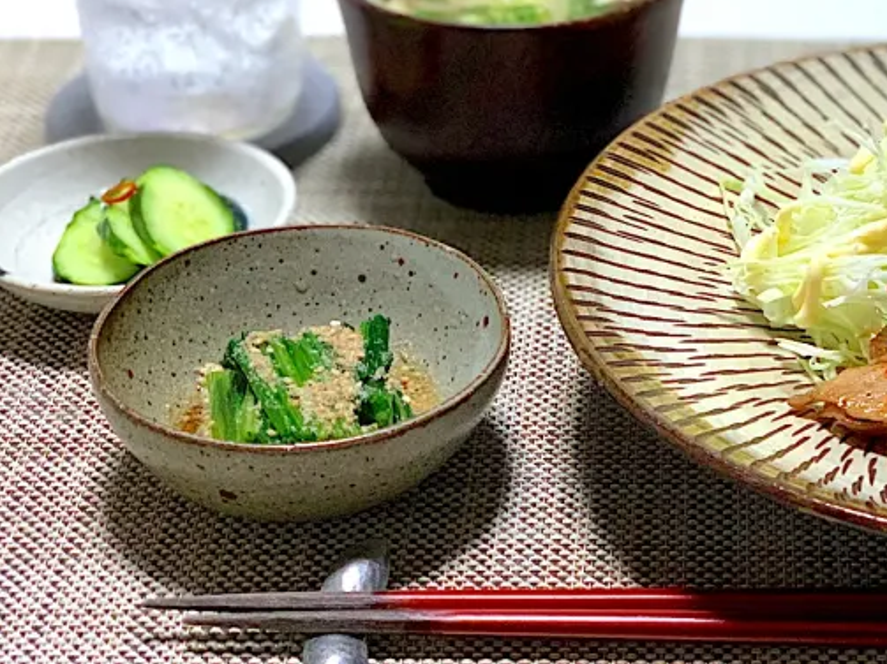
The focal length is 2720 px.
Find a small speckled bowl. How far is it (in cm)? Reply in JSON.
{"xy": [291, 303], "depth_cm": 71.4}
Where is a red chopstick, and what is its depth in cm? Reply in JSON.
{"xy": [695, 617], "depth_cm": 63.8}
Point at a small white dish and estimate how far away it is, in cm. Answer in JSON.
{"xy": [80, 173], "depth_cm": 79.0}
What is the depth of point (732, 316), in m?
0.696
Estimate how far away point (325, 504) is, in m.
0.655
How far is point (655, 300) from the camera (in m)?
0.687
